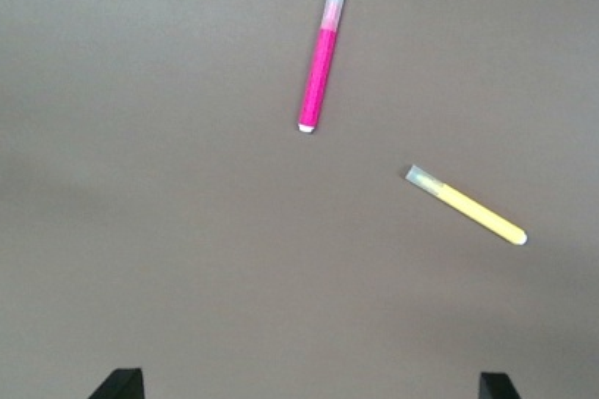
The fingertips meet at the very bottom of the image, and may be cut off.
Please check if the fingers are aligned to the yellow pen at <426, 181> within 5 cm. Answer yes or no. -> No
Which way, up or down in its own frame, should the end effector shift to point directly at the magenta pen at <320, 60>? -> Up
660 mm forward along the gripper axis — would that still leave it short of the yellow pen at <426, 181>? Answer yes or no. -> No
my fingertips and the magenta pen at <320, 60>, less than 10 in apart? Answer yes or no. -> No
